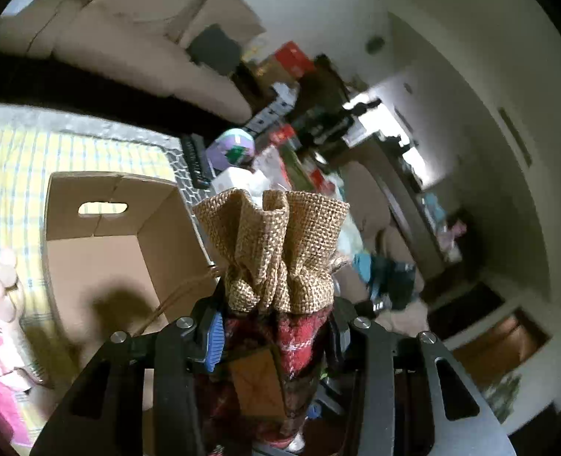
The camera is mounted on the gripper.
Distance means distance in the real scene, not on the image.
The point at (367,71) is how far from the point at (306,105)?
~4.7 feet.

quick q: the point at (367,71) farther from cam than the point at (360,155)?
Yes.

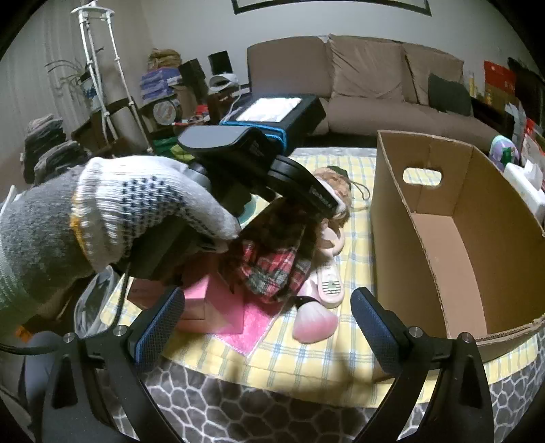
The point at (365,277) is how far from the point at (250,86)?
~5.3 feet.

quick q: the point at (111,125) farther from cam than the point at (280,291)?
Yes.

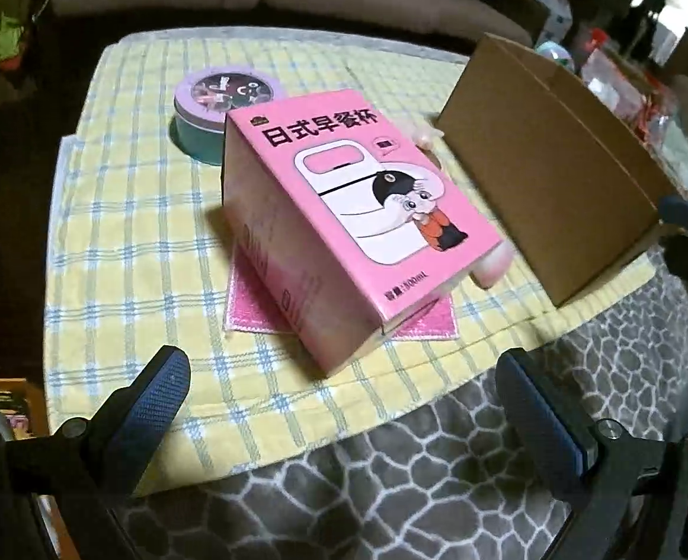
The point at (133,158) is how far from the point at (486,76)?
~1.2 feet.

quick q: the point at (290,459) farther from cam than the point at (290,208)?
Yes.

